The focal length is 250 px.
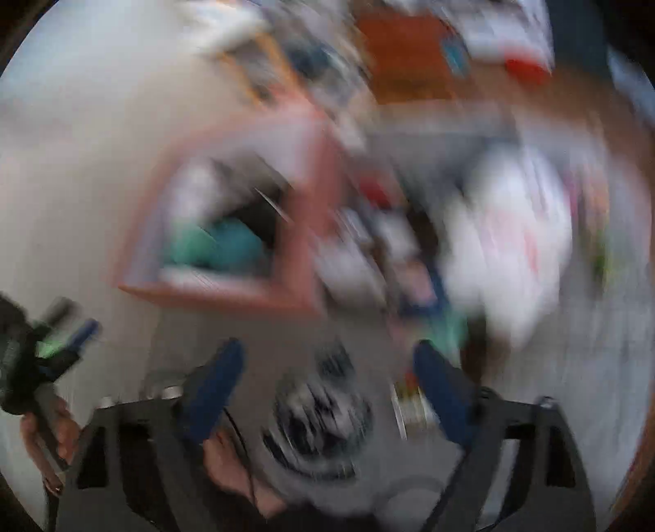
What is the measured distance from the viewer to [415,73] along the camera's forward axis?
38.76 inches

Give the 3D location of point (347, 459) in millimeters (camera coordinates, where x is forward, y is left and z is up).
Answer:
(207, -25, -198)

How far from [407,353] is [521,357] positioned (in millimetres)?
121

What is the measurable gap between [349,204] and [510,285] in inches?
8.73

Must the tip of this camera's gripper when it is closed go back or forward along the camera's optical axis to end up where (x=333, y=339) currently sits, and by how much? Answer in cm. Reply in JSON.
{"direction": "forward", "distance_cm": 13.8}

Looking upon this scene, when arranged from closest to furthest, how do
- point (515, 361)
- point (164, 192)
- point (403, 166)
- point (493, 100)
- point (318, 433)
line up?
point (515, 361), point (318, 433), point (403, 166), point (164, 192), point (493, 100)

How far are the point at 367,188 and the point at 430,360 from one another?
27.5 centimetres

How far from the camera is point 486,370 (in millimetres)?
189

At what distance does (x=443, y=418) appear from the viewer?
0.228ft

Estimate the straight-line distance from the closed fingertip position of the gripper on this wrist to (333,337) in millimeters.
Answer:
144

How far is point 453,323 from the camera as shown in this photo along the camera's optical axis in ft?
0.72

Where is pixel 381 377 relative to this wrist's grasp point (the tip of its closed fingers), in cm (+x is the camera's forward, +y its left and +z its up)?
(10.2, -5.7, -7.1)

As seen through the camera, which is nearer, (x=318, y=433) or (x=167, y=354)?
(x=318, y=433)

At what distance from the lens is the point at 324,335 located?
273 millimetres

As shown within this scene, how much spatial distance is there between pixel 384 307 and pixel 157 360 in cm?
39.6

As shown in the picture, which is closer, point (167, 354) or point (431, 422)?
point (431, 422)

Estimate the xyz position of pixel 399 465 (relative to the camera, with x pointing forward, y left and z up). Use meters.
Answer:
(0.185, -0.075, -0.194)

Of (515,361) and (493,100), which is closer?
(515,361)

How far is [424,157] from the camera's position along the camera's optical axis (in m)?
0.30

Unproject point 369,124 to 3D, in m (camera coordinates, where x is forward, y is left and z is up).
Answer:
(0.371, -0.078, 0.249)

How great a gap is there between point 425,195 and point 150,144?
531mm

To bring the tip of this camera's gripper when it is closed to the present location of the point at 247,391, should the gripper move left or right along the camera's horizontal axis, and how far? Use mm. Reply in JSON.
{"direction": "left", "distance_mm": 99}

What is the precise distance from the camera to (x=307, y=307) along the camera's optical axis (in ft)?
0.90

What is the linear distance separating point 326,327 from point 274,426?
0.14 meters

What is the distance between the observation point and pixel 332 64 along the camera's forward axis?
659 mm

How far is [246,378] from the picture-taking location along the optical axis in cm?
28.9

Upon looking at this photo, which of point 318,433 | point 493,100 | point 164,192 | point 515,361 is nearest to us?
point 515,361
